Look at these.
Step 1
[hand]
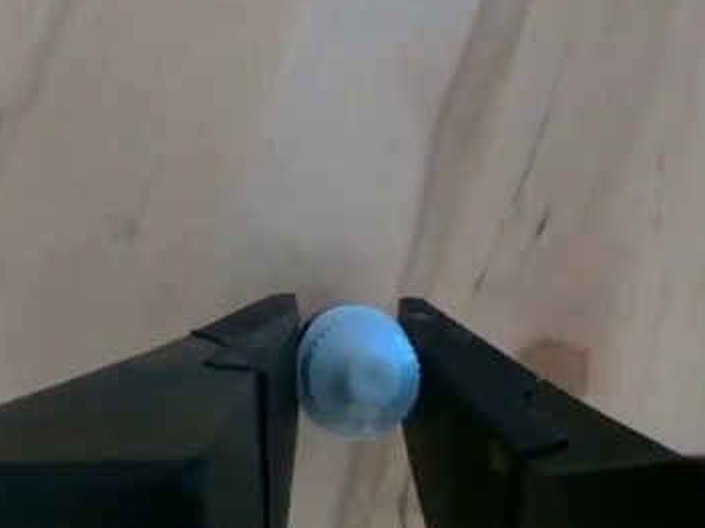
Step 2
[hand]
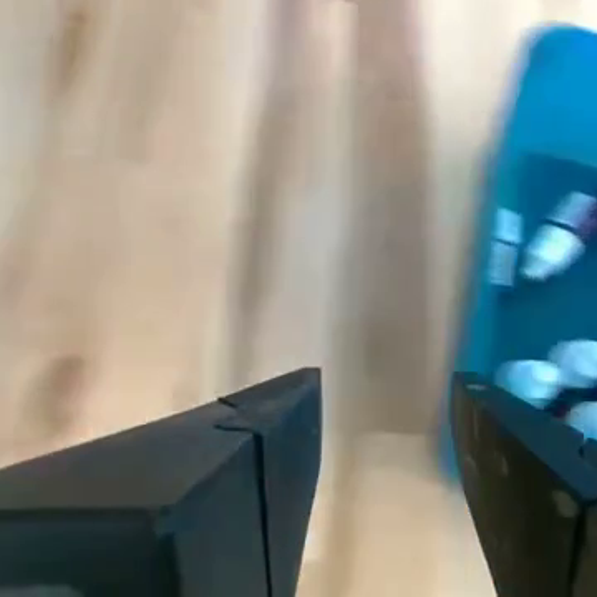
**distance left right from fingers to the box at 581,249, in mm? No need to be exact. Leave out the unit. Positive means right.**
100

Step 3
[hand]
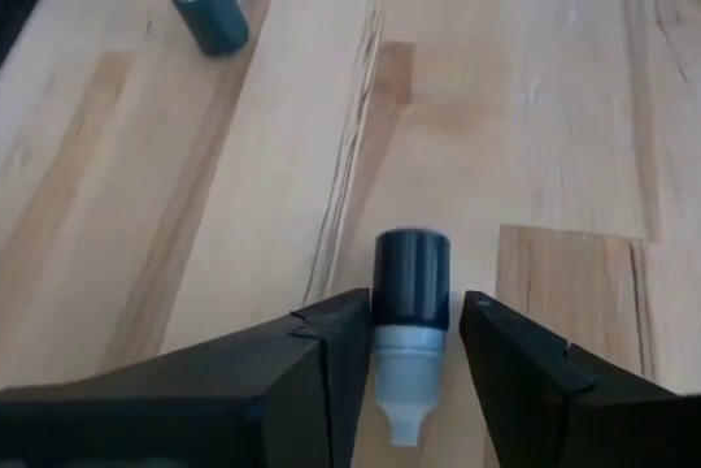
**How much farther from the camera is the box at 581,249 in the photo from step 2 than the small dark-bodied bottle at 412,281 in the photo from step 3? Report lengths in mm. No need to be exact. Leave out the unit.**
154

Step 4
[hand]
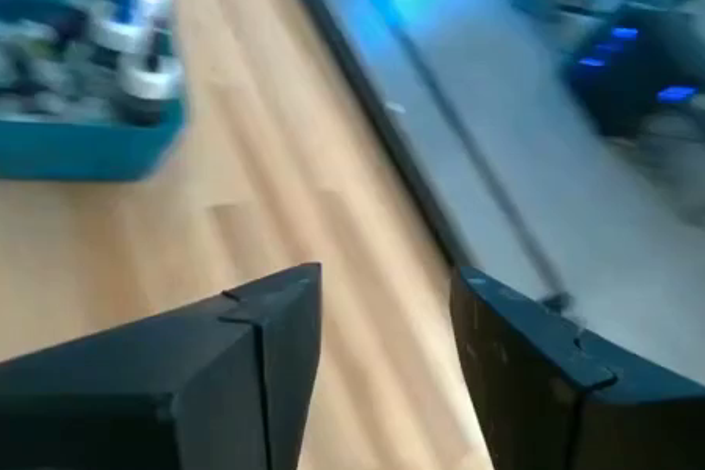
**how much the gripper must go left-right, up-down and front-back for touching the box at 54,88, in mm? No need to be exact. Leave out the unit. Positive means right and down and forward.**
[-200, -8, 237]

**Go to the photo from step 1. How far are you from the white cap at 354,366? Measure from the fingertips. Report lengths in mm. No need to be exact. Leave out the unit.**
24

